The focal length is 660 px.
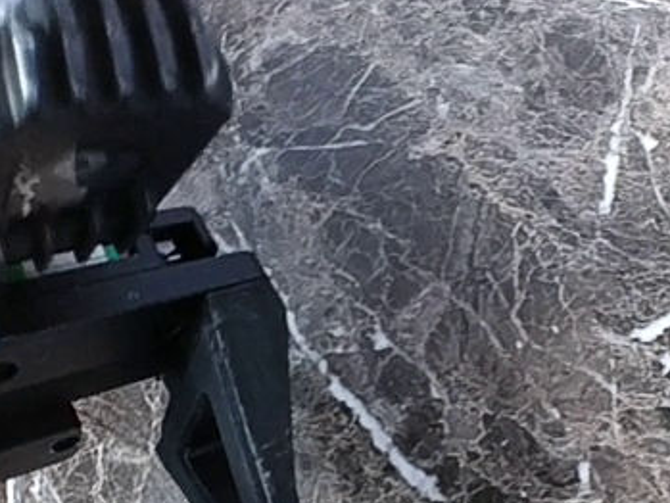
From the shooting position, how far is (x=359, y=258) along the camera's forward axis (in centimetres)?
28.0

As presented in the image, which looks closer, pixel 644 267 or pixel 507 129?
pixel 644 267

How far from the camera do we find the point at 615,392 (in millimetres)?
205

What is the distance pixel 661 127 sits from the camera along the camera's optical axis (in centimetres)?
25.3

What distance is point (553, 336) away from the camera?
0.740ft

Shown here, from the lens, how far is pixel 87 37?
0.212ft

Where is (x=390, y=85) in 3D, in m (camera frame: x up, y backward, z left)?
(0.086, -0.331, -0.028)

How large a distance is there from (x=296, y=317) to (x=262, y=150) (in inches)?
4.28

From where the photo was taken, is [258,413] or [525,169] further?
[525,169]

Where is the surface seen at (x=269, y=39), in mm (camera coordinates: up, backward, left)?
(135, -404, 42)

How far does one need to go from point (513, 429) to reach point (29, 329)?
0.526ft

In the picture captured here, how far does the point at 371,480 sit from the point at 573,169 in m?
0.149

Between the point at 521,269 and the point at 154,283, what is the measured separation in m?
0.154

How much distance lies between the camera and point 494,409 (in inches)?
8.68

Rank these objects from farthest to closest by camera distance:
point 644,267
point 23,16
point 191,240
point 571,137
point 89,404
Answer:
point 89,404
point 571,137
point 644,267
point 191,240
point 23,16

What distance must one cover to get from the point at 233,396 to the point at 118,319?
1.14 inches

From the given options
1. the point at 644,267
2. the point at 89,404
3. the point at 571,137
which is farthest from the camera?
the point at 89,404

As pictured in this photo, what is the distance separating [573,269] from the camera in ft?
0.776

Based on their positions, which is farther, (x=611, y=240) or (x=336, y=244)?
(x=336, y=244)

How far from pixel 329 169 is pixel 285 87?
0.257 ft

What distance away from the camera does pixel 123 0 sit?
6.8cm

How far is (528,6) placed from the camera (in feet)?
1.068

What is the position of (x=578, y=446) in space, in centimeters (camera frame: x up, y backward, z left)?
(-6.4, -20.1, -8.1)
